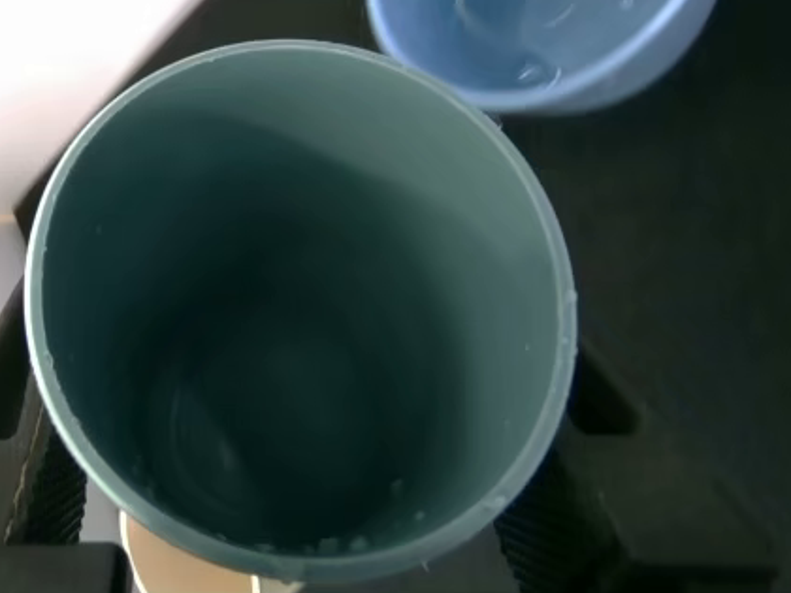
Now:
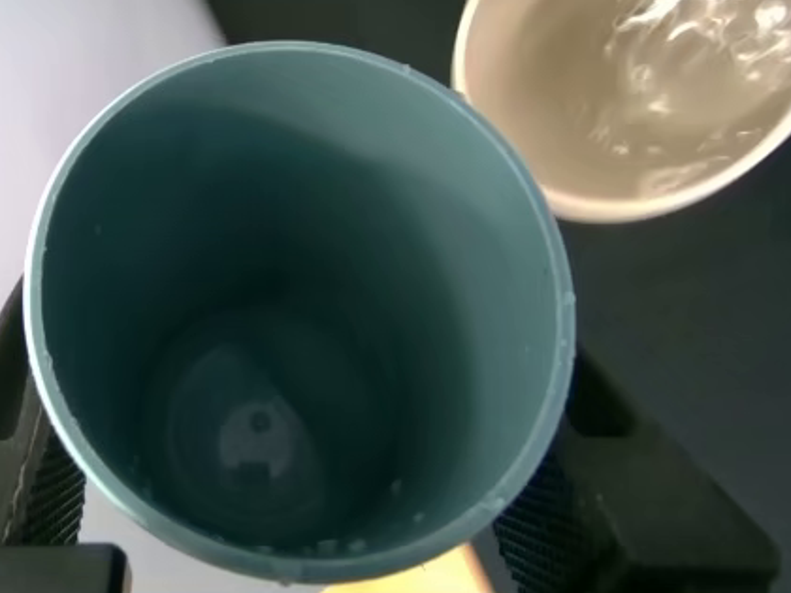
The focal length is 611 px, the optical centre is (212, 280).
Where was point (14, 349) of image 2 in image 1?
on the gripper
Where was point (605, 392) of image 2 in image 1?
on the gripper
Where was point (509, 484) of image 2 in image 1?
on the gripper
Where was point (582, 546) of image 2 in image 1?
on the gripper
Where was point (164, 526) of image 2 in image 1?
on the gripper
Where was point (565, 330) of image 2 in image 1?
on the gripper
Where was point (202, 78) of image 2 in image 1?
on the gripper
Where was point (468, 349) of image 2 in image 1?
on the gripper
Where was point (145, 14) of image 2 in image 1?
out of view
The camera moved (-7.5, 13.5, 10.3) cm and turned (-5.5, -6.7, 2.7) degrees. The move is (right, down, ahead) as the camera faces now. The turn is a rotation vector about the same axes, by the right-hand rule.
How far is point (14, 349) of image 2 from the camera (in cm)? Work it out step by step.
Same point in image 1: it moves with the camera, so can't triangulate
Estimated depth ≈ 9.6 cm
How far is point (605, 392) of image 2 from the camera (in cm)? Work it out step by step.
Same point in image 1: it moves with the camera, so can't triangulate
Estimated depth ≈ 8.5 cm
